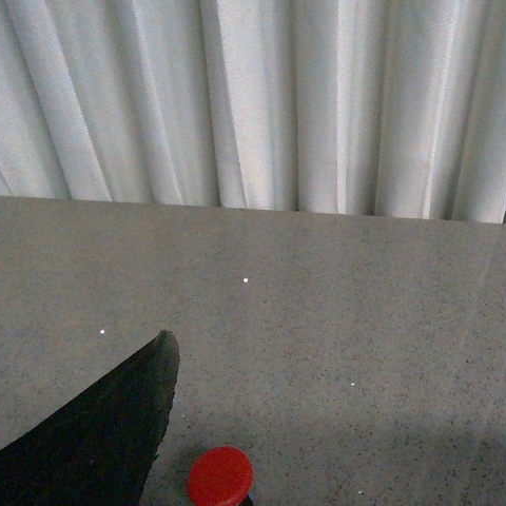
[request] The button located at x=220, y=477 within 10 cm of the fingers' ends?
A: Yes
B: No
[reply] B
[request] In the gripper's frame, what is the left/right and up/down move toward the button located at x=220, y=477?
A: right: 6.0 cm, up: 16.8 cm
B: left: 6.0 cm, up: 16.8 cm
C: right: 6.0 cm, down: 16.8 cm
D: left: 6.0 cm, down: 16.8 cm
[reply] D
